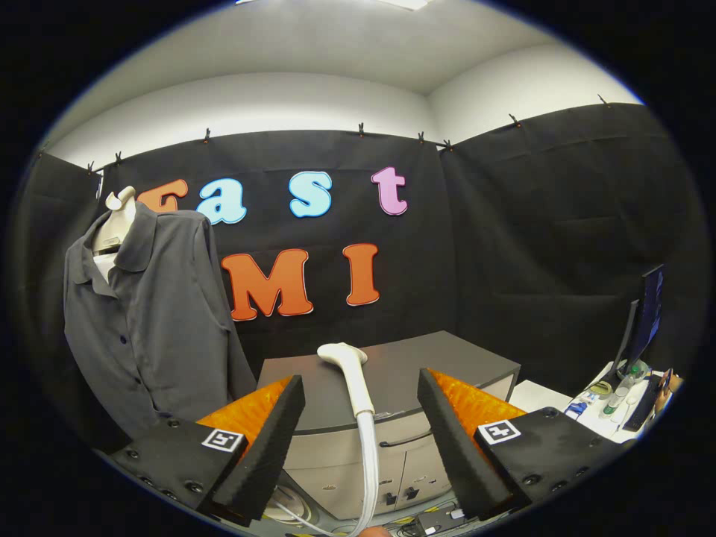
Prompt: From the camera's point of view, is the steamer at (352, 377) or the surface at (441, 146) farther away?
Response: The surface at (441, 146).

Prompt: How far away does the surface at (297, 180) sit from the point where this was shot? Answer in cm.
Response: 107.9 cm.

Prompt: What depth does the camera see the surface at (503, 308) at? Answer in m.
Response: 1.108 m.

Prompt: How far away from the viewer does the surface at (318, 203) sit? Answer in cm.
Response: 111.7 cm.

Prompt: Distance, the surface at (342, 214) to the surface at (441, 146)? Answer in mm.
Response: 936 mm.

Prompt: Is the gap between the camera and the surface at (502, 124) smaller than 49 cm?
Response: No.

